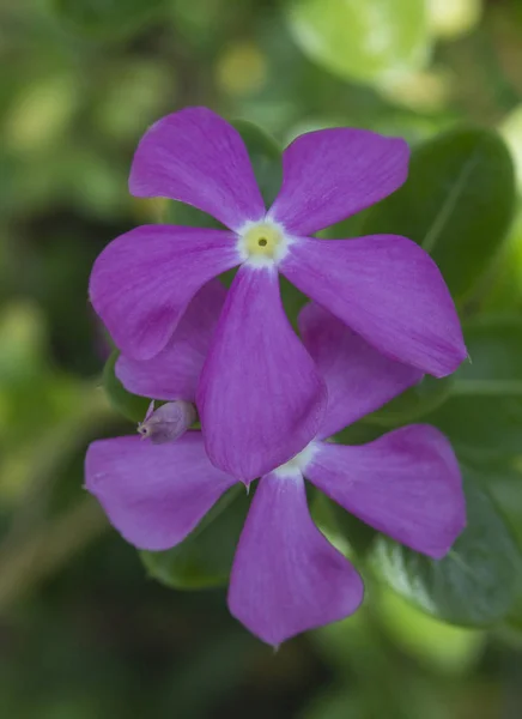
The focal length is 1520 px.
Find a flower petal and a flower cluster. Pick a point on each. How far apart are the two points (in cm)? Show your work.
Flower petal: pixel (258, 382), depth: about 16.1 cm
Flower cluster: pixel (273, 367), depth: about 16.3 cm
Gap across the image: about 0.2 cm
Depth gap = 16.3 - 16.1 = 0.2 cm
Total distance = sqrt(gap across the image^2 + depth gap^2) = sqrt(0.2^2 + 0.2^2) = 0.3 cm
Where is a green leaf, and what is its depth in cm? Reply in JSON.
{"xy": [454, 203], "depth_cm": 19.6}
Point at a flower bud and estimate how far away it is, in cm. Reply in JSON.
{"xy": [168, 422], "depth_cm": 16.4}
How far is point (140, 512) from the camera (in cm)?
17.8
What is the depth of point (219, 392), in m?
0.161
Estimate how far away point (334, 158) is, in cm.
16.8
